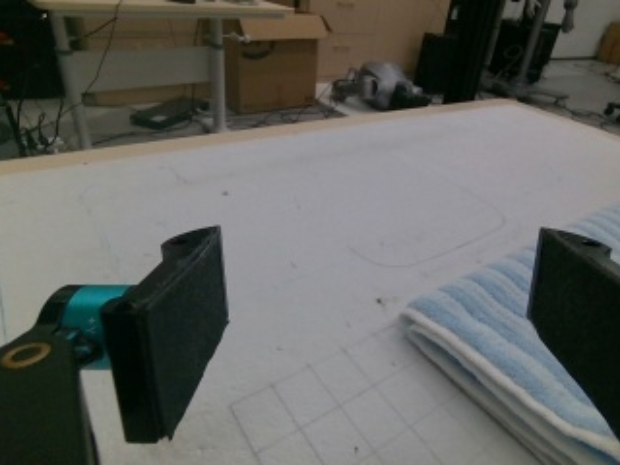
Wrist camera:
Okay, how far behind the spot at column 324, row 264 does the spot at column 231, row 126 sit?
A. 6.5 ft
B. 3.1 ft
A
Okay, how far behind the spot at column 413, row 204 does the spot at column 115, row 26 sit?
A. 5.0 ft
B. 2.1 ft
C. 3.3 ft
A
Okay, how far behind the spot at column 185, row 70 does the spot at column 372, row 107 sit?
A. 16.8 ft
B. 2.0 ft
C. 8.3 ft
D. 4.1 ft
B
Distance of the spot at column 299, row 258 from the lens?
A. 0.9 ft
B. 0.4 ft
A
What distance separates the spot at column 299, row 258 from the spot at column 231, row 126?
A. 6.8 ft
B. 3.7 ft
A
